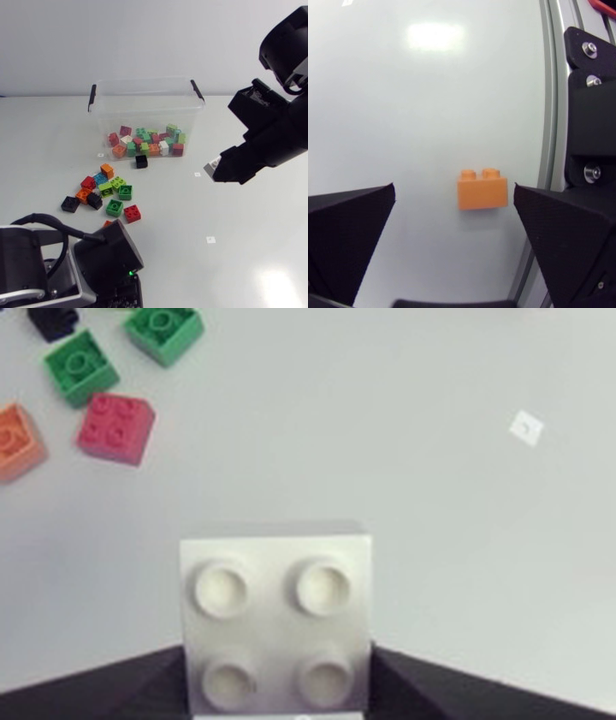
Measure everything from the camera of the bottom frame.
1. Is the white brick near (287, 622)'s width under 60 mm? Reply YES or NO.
YES
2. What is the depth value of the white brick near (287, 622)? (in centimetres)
9.6 cm
